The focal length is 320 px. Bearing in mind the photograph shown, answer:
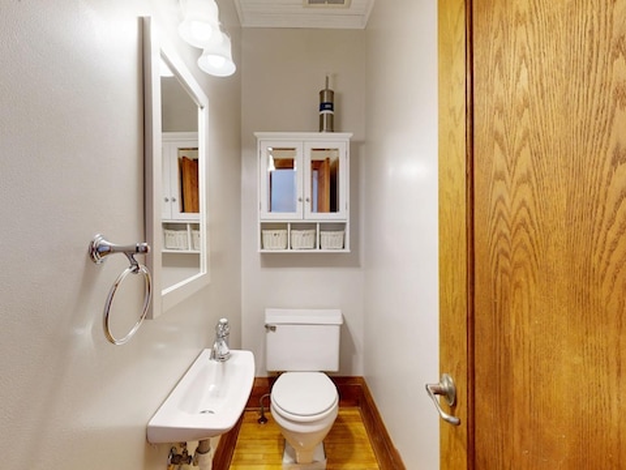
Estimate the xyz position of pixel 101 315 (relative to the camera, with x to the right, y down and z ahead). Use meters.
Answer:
(-0.45, 0.17, 0.66)

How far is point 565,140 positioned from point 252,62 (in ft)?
7.29

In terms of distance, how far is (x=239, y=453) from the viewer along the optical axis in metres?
1.77

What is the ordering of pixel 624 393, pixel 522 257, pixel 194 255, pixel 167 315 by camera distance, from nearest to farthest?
pixel 624 393
pixel 522 257
pixel 167 315
pixel 194 255

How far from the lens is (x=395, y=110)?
151cm

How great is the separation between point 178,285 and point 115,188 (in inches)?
17.0

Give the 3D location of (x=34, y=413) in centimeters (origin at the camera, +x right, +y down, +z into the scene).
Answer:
(-44, 28, 49)

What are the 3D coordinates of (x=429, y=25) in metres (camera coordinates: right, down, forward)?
(0.40, -0.72, 1.12)

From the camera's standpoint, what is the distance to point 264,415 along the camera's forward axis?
6.79 ft

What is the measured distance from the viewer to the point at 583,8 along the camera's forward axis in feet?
1.37

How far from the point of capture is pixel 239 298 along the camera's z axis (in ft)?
7.07

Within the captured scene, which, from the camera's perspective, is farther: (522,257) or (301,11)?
(301,11)

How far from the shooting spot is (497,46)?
0.57 m

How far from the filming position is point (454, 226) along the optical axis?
69 cm

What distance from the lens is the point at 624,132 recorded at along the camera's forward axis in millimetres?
366

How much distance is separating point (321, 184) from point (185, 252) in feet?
3.75

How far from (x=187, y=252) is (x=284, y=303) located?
116 centimetres

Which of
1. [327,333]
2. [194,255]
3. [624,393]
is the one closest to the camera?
[624,393]

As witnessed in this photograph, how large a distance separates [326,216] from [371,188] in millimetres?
332

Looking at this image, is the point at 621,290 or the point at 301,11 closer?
the point at 621,290

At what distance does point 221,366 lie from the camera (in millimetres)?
1338

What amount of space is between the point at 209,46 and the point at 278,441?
2.04 m

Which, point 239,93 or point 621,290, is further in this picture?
point 239,93
